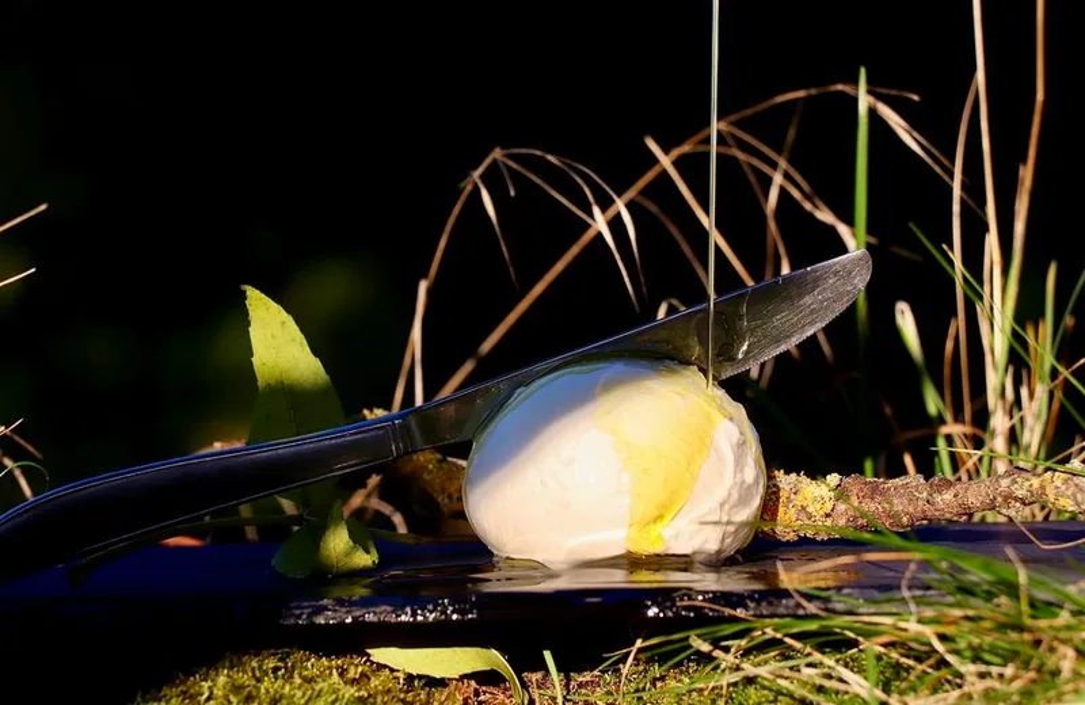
Question: Roughly how long would you say the pointed green leaf @ (288, 387) is?
Answer: 56 millimetres.

Question: Give me the depth of the white cheese ball @ (616, 468).
Answer: 354 millimetres.

Question: What's the span of the white cheese ball @ (616, 468) along its longest direction?
Answer: 66 millimetres.

Question: Estimate the true distance between the white cheese ball @ (616, 468) and the pointed green leaf @ (288, 387).
Answer: 87 millimetres.

